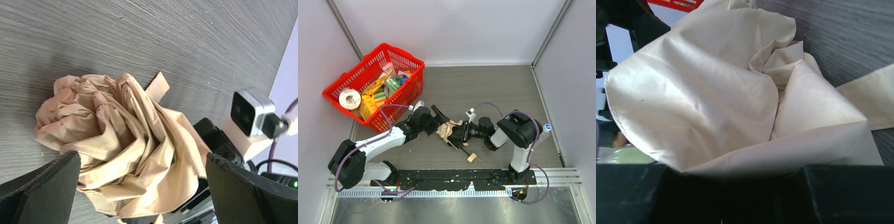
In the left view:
Need depth of the umbrella fabric at (120,148) from the camera. I need it in cm. Roughly is fine.
It's roughly 16 cm from the lens.

State whether the umbrella fabric at (120,148) appears left or right of the gripper.
Left, no doubt.

